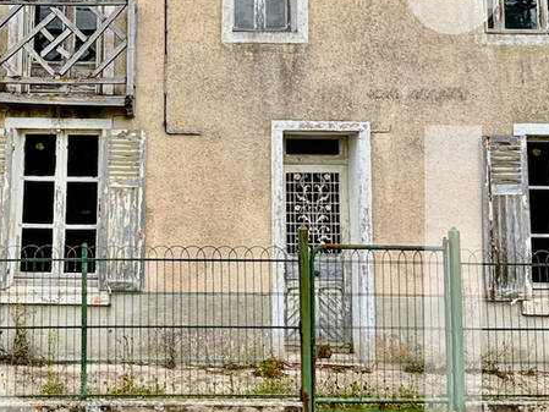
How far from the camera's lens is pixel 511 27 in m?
9.52

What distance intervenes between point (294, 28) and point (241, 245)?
248 cm

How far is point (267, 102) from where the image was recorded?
8.91m

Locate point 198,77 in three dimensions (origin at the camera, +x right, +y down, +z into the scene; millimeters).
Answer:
(-840, -1417, 8832)

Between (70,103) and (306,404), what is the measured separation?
4.07 meters

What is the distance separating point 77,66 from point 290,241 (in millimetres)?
3051

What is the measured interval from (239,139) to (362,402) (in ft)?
11.1

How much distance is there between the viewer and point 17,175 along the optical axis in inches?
345

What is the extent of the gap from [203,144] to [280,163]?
86 centimetres

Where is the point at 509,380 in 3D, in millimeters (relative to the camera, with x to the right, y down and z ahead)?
(2051, 1517, 7830)

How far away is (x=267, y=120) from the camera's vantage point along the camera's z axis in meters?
8.92

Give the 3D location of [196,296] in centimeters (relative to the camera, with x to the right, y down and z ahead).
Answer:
(-83, 91, 852)

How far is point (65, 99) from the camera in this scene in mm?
8478

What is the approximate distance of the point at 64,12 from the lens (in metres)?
8.75

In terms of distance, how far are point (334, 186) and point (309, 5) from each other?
2.07m

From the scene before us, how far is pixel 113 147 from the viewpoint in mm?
8669

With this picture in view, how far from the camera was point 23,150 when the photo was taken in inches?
347

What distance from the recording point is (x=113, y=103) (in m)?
8.49
